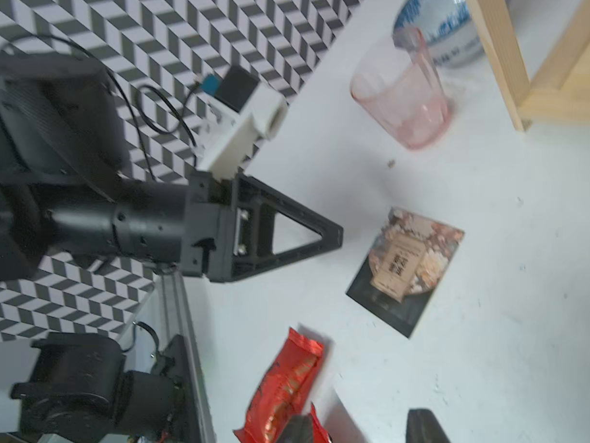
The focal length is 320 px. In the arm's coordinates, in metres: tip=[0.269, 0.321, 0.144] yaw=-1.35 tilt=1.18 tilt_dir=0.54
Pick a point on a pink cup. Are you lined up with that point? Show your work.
Pink cup: pixel (397, 89)
Going straight down, the gripper lands at: (336, 420)
Error right in the image ≈ 0.013 m
Error up in the image ≈ 0.226 m
Image right, in the arm's axes = (cos(yaw), sin(yaw)) = (cos(-1.35), sin(-1.35)) = (0.219, -0.976)
Image up, in the arm's axes = (-sin(yaw), cos(yaw)) = (0.976, 0.219)
Move = error right × image right + error up × image up = 0.013 × (0.219, -0.976) + 0.226 × (0.976, 0.219) = (0.223, 0.037) m
New position = tip + move = (0.269, 0.321) + (0.223, 0.037) = (0.492, 0.358) m
Length of the move = √(0.223² + 0.037²) = 0.226 m
Lined up (within 0.02 m)? 0.226 ≥ 0.02, so no
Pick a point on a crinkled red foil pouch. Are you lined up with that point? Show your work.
Crinkled red foil pouch: pixel (277, 402)
Going straight down, the gripper lands at: (336, 420)
Error right in the image ≈ -0.143 m
Error up in the image ≈ 0.034 m
Image right, in the arm's axes = (cos(yaw), sin(yaw)) = (cos(-1.35), sin(-1.35)) = (0.219, -0.976)
Image up, in the arm's axes = (-sin(yaw), cos(yaw)) = (0.976, 0.219)
Move = error right × image right + error up × image up = -0.143 × (0.219, -0.976) + 0.034 × (0.976, 0.219) = (0.002, 0.147) m
New position = tip + move = (0.269, 0.321) + (0.002, 0.147) = (0.271, 0.468) m
Length of the move = √(0.002² + 0.147²) = 0.147 m
Lined up (within 0.02 m)? 0.147 ≥ 0.02, so no
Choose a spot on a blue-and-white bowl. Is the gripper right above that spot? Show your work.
Blue-and-white bowl: pixel (435, 11)
Going straight down, the gripper lands at: (336, 420)
Error right in the image ≈ 0.055 m
Error up in the image ≈ 0.380 m
Image right, in the arm's axes = (cos(yaw), sin(yaw)) = (cos(-1.35), sin(-1.35)) = (0.219, -0.976)
Image up, in the arm's axes = (-sin(yaw), cos(yaw)) = (0.976, 0.219)
Move = error right × image right + error up × image up = 0.055 × (0.219, -0.976) + 0.380 × (0.976, 0.219) = (0.383, 0.030) m
New position = tip + move = (0.269, 0.321) + (0.383, 0.030) = (0.652, 0.351) m
Length of the move = √(0.383² + 0.030²) = 0.384 m
Lined up (within 0.02 m)? 0.384 ≥ 0.02, so no
